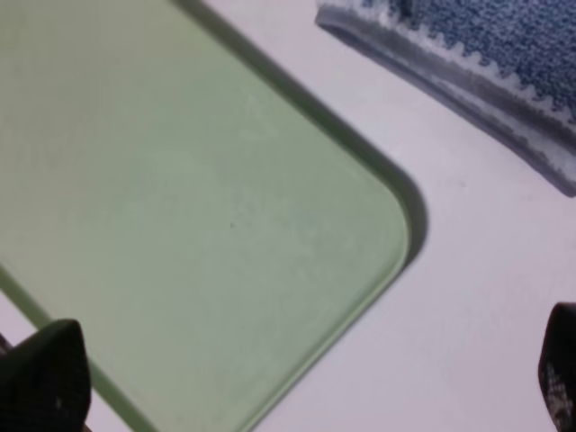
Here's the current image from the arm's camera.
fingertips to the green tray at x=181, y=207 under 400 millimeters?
Yes
